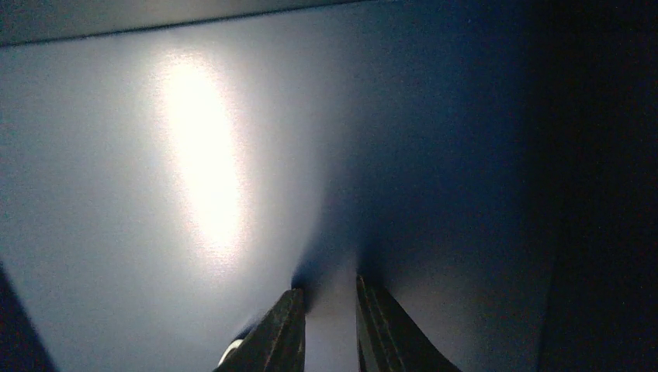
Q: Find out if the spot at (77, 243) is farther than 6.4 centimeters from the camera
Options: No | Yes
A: Yes
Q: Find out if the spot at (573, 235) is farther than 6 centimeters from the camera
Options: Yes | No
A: Yes
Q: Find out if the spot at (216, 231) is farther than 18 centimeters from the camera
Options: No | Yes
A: No
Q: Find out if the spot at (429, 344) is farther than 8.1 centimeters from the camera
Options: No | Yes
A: No
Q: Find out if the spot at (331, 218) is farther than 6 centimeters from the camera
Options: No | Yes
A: Yes
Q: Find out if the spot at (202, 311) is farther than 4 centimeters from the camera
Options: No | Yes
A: Yes
